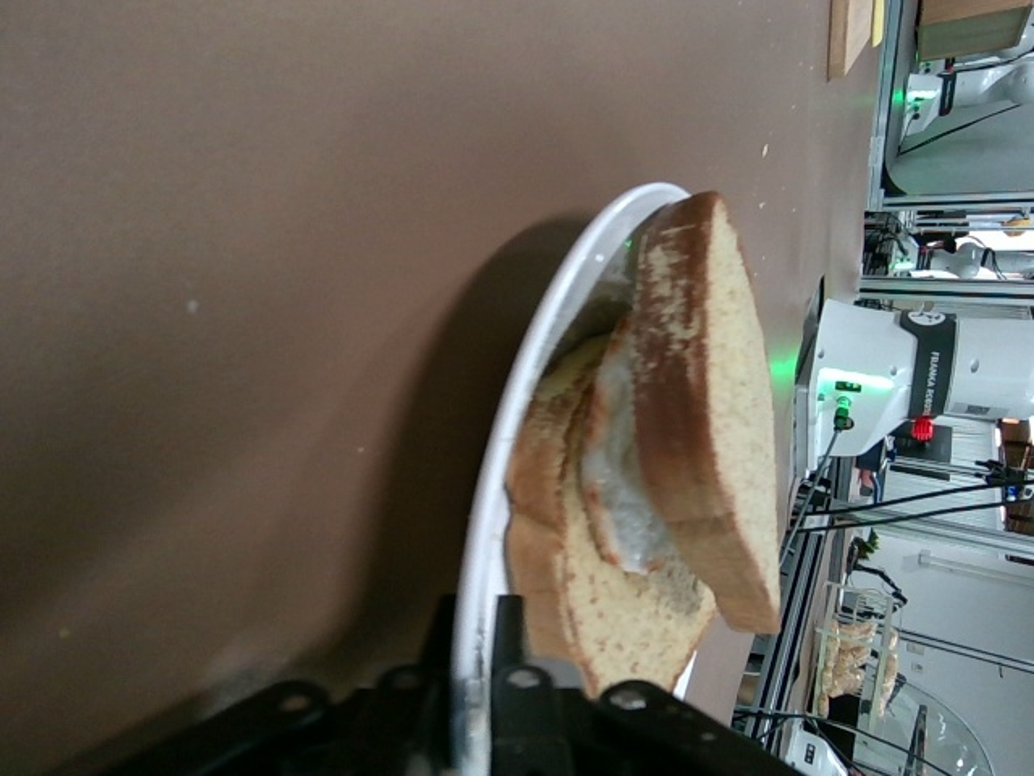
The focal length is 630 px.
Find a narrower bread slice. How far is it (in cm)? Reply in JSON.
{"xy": [705, 437], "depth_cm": 13.9}
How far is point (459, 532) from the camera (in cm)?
16.5
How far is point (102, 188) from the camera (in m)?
0.08
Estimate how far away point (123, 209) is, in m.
0.09
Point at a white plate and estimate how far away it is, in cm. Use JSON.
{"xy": [587, 298], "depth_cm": 17.1}
